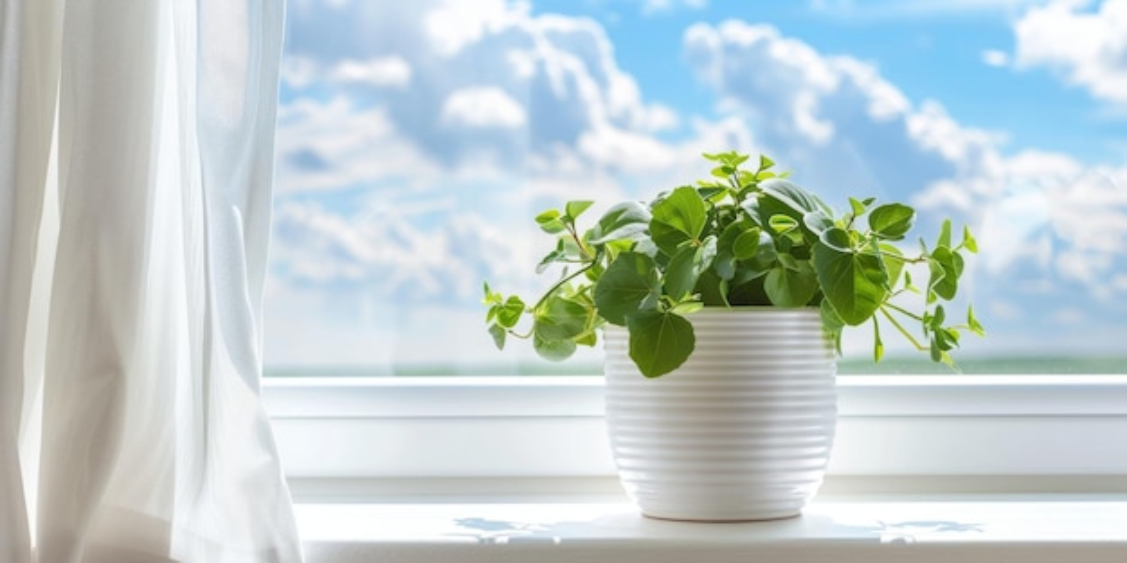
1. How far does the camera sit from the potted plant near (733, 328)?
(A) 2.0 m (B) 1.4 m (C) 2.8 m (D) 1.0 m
(B)
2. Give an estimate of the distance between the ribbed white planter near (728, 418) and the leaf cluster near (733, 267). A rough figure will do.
0.1 m.
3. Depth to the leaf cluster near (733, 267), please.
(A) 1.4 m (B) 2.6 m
(A)
